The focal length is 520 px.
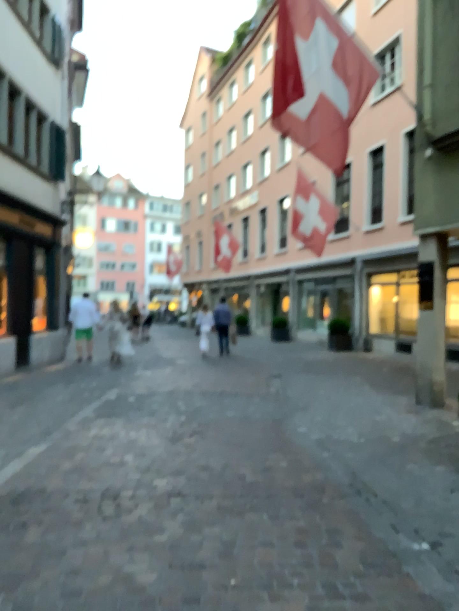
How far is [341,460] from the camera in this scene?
14.9 ft

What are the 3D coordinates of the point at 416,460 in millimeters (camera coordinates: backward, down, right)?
(-4578, 1432, 1655)

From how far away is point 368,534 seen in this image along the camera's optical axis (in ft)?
10.2

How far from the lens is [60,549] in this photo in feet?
9.15

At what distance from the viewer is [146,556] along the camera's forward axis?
2707 millimetres

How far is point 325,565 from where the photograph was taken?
269 centimetres

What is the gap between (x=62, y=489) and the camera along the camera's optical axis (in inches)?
145

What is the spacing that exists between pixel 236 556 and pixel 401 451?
2634 mm

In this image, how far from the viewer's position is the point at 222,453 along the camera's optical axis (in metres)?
4.61

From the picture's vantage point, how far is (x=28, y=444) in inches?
186

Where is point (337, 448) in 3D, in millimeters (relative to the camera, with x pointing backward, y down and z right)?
(-4883, 1414, 1022)

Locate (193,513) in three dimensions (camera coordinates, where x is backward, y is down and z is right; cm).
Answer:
(-328, 136, -22)

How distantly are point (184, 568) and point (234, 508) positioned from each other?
0.83 meters

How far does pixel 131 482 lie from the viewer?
12.5ft
